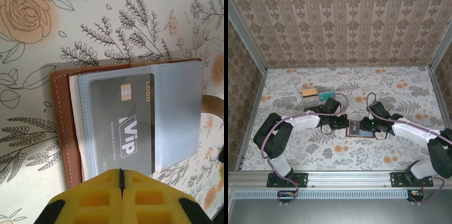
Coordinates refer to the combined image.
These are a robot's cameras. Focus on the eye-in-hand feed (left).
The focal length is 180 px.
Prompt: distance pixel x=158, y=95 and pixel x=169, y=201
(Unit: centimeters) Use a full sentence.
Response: A string stretched from pixel x=158, y=95 to pixel x=169, y=201 would measure 9.4 centimeters.

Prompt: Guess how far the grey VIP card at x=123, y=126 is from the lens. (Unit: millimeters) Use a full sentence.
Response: The grey VIP card at x=123, y=126 lies at roughly 130 millimeters from the camera.

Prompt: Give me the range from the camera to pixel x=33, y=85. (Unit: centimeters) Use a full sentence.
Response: In camera coordinates, pixel x=33, y=85 has a depth of 9.9 centimeters.

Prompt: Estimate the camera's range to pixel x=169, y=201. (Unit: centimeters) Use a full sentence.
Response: The z-distance from the camera to pixel x=169, y=201 is 6.1 centimeters.

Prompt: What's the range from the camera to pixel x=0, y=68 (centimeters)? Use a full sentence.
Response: Seen from the camera, pixel x=0, y=68 lies at a depth of 8.9 centimeters.

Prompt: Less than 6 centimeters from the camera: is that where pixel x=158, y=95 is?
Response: No

